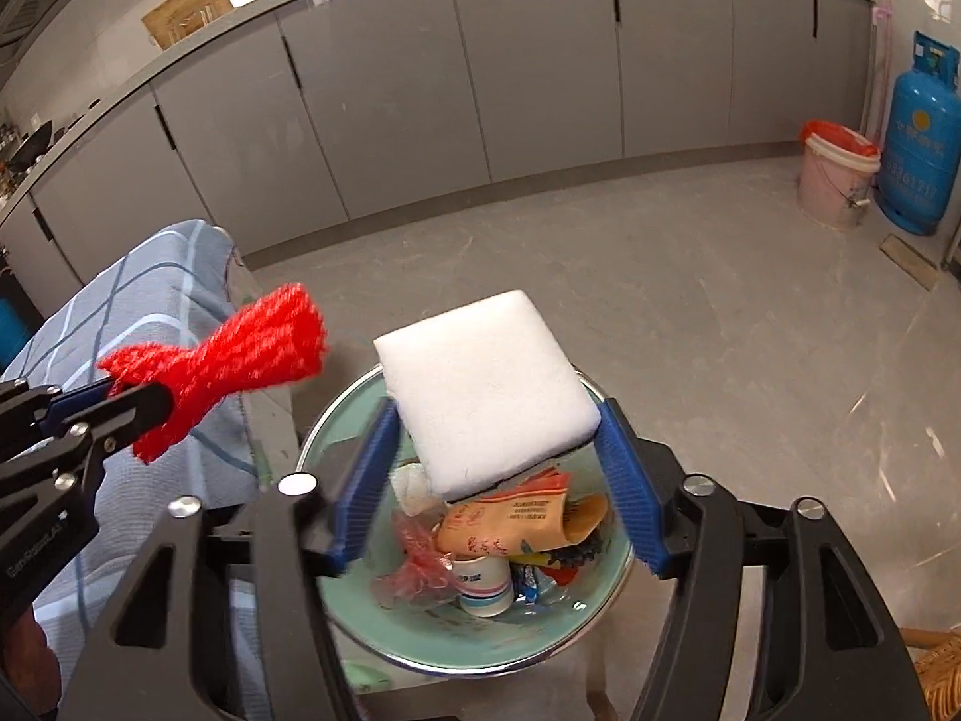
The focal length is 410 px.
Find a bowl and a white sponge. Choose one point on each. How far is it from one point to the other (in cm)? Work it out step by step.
Bowl: pixel (447, 642), depth ~ 20.4 cm
White sponge: pixel (491, 400), depth ~ 11.6 cm
Gap across the image ~ 20.1 cm
Depth gap = 20.4 - 11.6 = 8.8 cm
Straight-line distance = sqrt(gap across the image**2 + depth gap**2) = sqrt(20.1**2 + 8.8**2) = 21.9 cm
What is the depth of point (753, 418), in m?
0.599
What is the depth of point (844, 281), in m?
0.757
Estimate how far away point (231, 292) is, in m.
0.451
